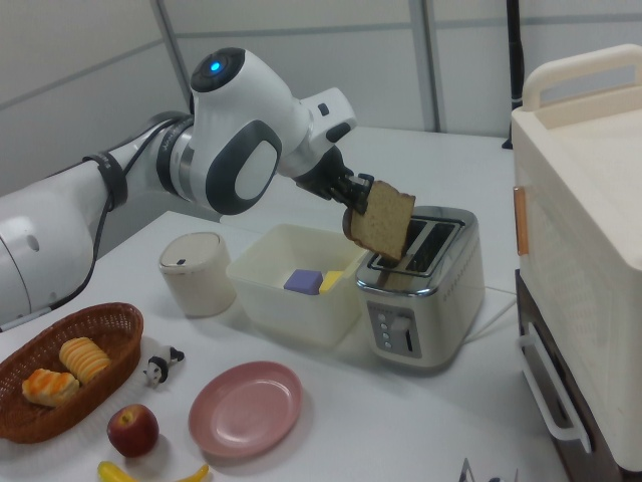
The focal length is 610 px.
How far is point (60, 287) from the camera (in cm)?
54.6
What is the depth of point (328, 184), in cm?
82.7
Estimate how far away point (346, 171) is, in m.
0.841
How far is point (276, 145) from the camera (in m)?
0.700
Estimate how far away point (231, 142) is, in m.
0.668
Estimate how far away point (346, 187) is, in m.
0.858
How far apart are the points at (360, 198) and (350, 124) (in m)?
0.144
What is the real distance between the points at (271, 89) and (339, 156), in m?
0.175
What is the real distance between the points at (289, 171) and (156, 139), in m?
0.168
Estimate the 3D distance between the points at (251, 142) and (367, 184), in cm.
22.6
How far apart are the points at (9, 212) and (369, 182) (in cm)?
46.9
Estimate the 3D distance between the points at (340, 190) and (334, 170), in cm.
5.5
